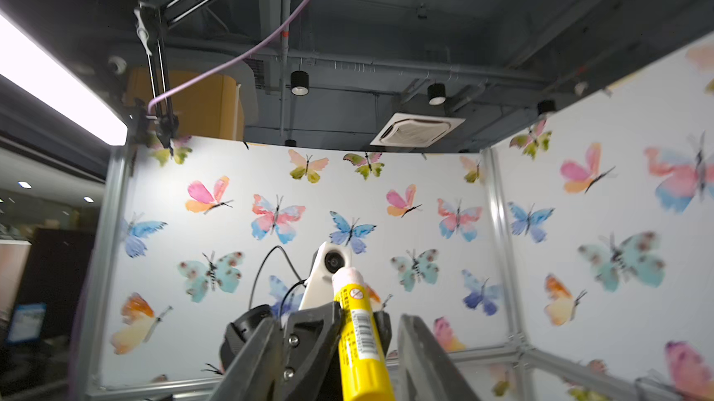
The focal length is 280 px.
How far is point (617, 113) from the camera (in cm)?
56.3
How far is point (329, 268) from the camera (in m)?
0.269
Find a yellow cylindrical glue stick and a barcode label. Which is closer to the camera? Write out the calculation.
Yellow cylindrical glue stick: at (368, 397), depth ≈ 12.5 cm
Barcode label: at (360, 316), depth ≈ 16.4 cm
Depths: 12.5 < 16.4
Closer: yellow cylindrical glue stick
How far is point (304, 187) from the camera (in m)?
0.789
